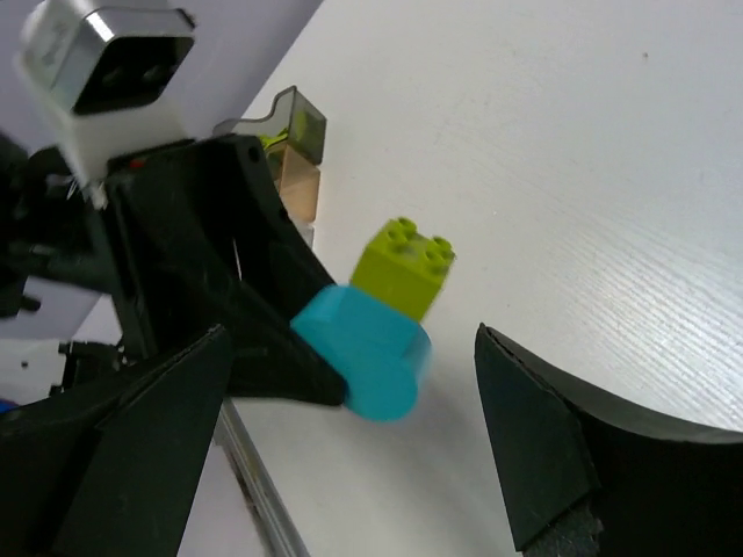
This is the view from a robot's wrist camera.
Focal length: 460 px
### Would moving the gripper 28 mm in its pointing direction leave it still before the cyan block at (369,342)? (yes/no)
No

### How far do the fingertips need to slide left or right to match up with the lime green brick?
Right by 17 mm

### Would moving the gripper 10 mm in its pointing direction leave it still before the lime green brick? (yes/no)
Yes

